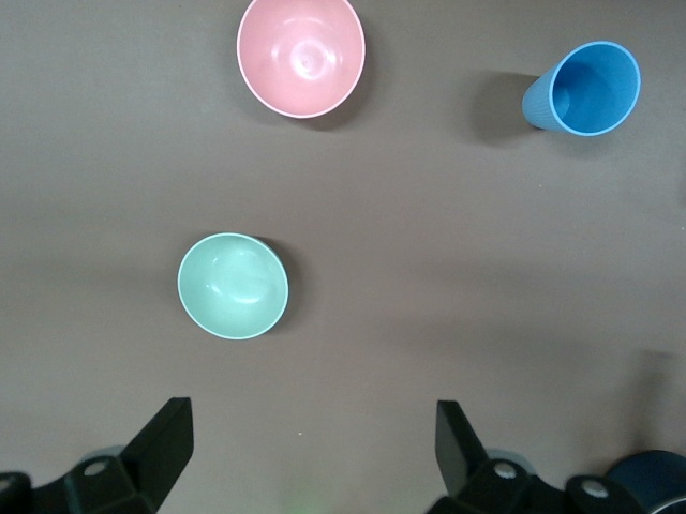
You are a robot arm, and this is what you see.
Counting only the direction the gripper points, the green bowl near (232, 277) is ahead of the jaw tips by 15.4 inches.
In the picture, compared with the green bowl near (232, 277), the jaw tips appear lower.
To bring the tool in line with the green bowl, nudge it left.
